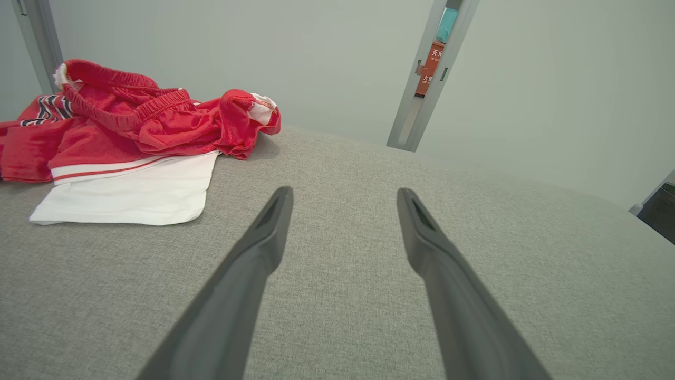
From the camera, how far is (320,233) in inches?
10.06

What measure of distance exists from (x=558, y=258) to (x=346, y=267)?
0.269 meters

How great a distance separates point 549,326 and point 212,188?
35.3cm

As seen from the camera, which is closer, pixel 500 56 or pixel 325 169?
pixel 325 169

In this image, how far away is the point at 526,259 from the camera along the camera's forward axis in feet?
0.939

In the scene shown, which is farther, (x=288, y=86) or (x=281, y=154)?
(x=288, y=86)

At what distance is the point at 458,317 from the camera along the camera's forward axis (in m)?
0.059

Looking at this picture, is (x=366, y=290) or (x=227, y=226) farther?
(x=227, y=226)

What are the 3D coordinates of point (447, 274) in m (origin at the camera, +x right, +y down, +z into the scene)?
(0.029, 0.025, 0.067)

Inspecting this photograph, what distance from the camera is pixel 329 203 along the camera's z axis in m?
0.294

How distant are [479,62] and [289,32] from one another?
1.632 ft

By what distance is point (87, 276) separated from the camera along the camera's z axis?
18.1cm

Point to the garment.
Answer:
(127, 136)

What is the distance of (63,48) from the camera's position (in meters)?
0.666

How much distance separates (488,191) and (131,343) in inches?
17.90

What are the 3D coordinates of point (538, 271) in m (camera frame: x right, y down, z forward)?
(0.221, 0.098, 0.275)

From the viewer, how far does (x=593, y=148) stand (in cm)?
79.2

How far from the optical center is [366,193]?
323 millimetres
